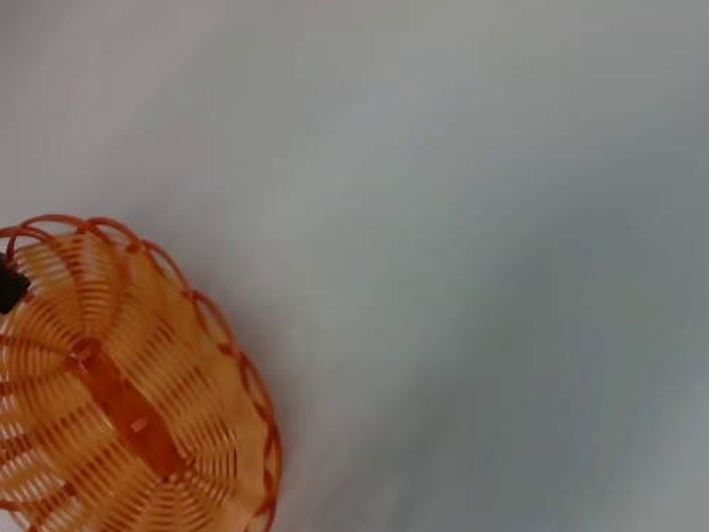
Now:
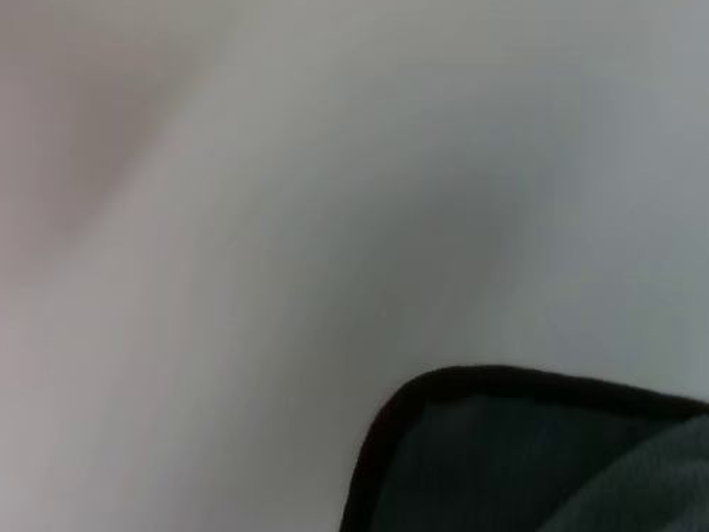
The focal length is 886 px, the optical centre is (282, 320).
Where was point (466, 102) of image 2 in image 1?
[668, 385]
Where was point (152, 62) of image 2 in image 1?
[410, 328]
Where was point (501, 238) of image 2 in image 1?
[692, 500]
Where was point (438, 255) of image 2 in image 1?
[638, 508]
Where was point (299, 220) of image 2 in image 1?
[523, 467]
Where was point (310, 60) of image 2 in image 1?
[539, 339]
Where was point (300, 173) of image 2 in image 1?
[526, 429]
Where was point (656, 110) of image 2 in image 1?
out of view
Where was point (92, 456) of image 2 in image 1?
out of view
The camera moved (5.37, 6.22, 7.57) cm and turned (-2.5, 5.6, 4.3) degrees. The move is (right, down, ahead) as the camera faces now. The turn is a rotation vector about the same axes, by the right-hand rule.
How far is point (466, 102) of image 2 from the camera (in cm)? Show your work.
In image 1: (668, 385)
Lens distortion: small
Corrected for the turn = (668, 385) rotated by (2.5, -5.6, -4.3) degrees = (571, 320)
Shift in y = 320 − 102 = 218 px
Pixels from centre = 320 − 320 = 0 px
Depth = (focal length × move down − pixels from centre × move ahead) / shift = (886 × 6.22 − 0 × 7.57) / 218 = (5510.92 − 0) / 218 = 5510.92 / 218 = 25.3 cm
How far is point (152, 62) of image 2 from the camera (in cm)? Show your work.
In image 1: (410, 328)
Lens distortion: small
Corrected for the turn = (410, 328) rotated by (2.5, -5.6, -4.3) degrees = (321, 283)
Shift in y = 283 − 62 = 221 px
Pixels from centre = 283 − 320 = -37 px
Depth = (focal length × move down − pixels from centre × move ahead) / shift = (886 × 6.22 − (-37) × 7.57) / 221 = (5510.92 − (-280.09)) / 221 = 5791.01 / 221 = 26.2 cm
